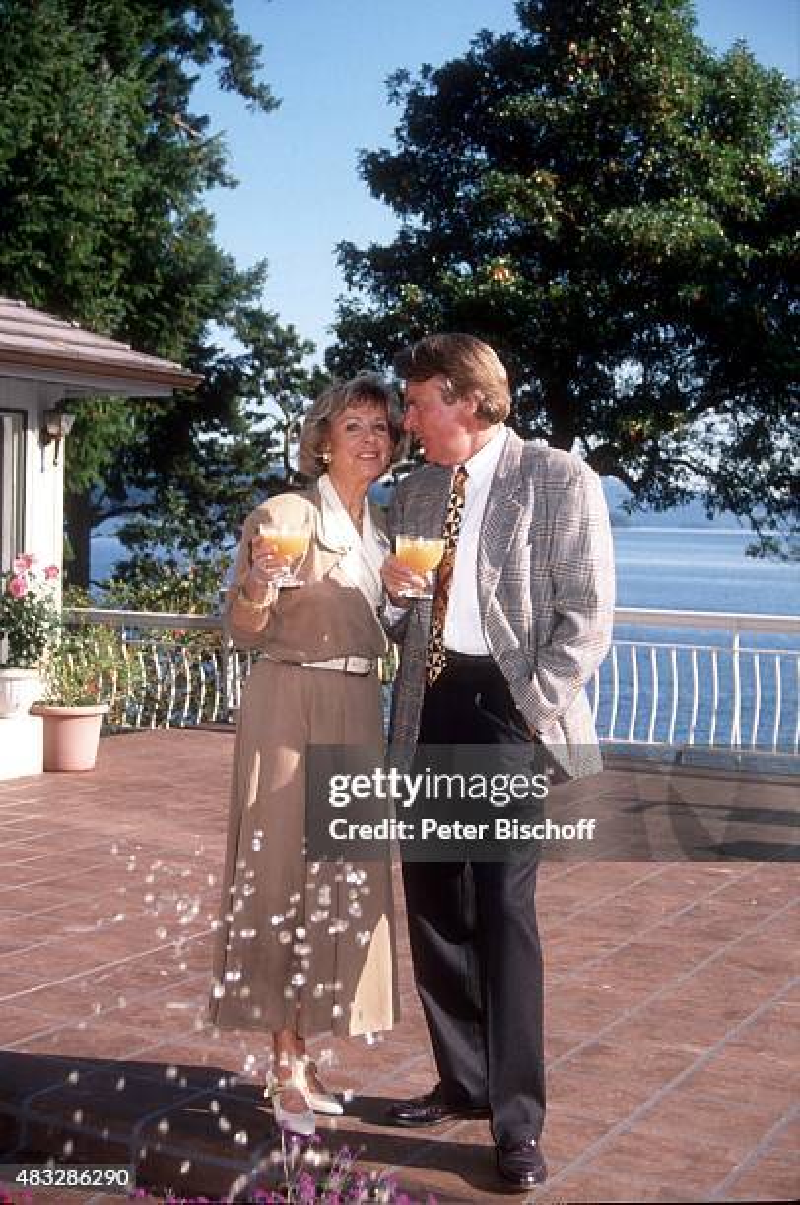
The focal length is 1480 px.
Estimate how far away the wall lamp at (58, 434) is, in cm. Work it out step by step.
Edge pixels: (67, 412), (52, 464)
True span ~ 35.9 cm
Span in the image = sqrt((67 - 52)**2 + (464 - 412)**2) = 54 px
Depth = focal length * true span / span in the image = 1480 * 35.9 / 54 = 983.9 cm
